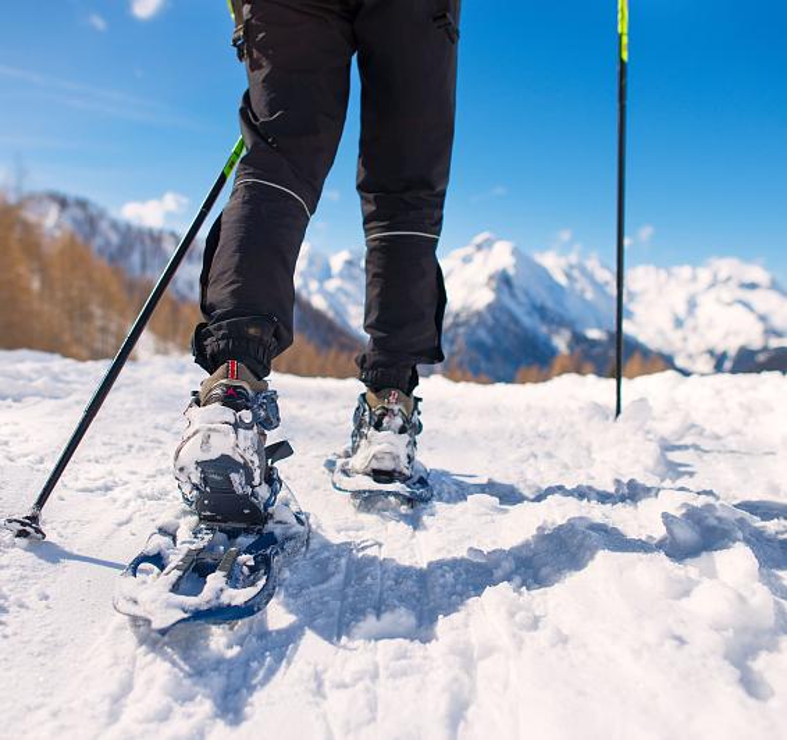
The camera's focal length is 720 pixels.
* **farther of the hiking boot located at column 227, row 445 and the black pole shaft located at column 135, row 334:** The black pole shaft.
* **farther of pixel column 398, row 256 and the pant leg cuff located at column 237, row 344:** Pixel column 398, row 256.
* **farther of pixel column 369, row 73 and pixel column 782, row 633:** Pixel column 369, row 73.
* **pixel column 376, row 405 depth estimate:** 1.55 m.
